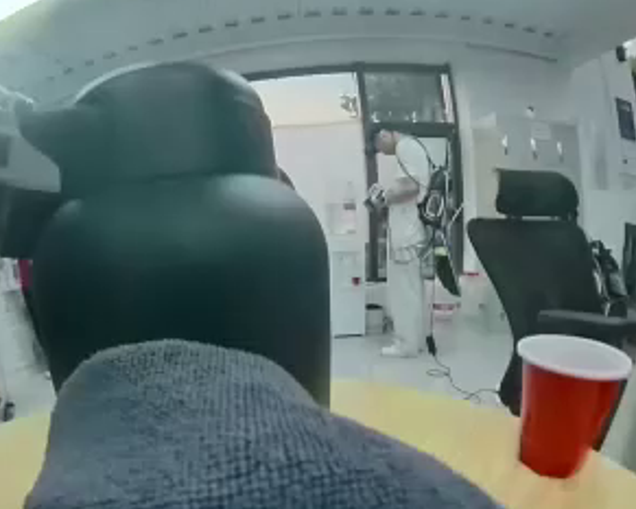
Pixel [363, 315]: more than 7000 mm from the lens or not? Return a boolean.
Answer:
False
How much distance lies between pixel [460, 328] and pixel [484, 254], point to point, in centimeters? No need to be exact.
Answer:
215
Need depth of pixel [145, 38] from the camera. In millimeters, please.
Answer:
2689
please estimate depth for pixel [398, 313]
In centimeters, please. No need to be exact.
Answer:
241
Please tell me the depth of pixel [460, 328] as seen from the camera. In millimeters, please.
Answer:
3007
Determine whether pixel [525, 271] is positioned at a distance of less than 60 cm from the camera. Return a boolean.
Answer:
False
